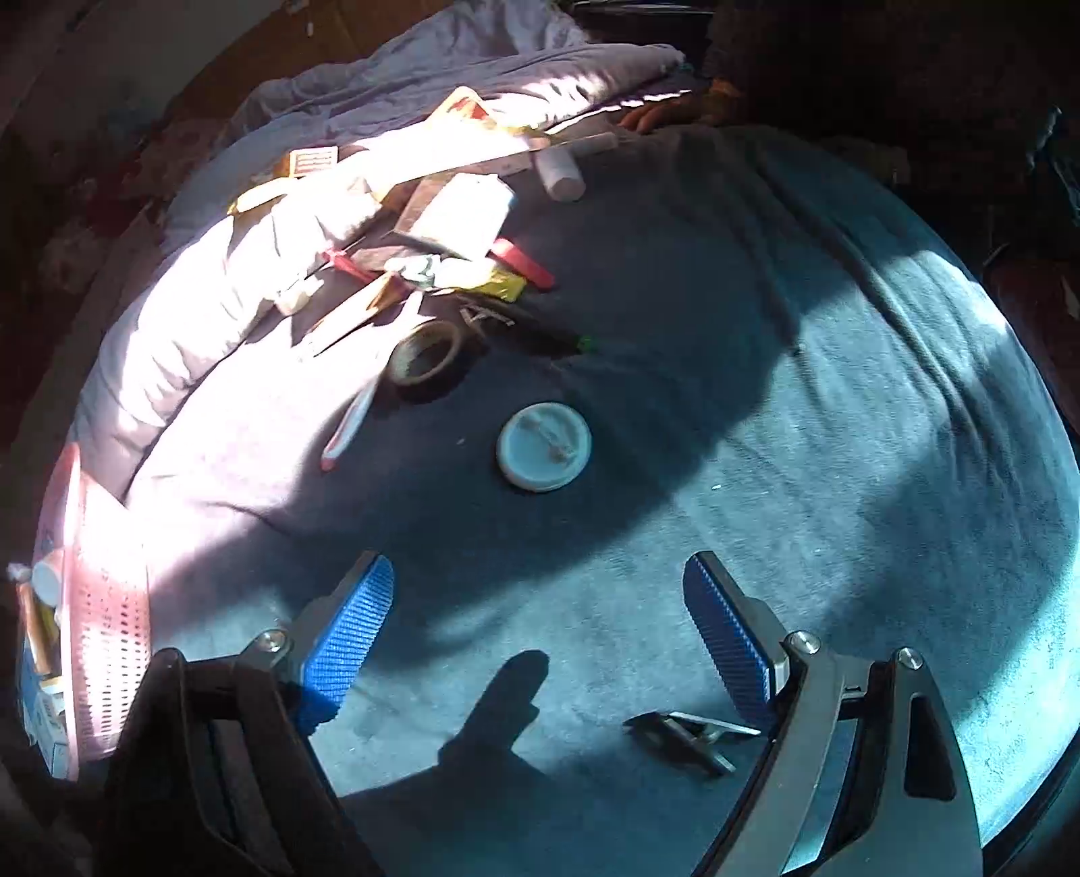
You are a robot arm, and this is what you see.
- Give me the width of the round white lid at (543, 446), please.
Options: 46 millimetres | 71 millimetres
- 46 millimetres
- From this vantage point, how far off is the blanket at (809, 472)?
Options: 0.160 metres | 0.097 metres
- 0.160 metres
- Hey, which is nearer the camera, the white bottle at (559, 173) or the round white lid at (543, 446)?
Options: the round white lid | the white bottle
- the round white lid
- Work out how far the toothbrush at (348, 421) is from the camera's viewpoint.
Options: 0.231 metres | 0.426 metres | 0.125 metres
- 0.231 metres
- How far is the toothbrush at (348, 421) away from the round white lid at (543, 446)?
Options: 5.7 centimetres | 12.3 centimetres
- 12.3 centimetres
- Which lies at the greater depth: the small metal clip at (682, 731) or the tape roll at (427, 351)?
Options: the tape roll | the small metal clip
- the tape roll
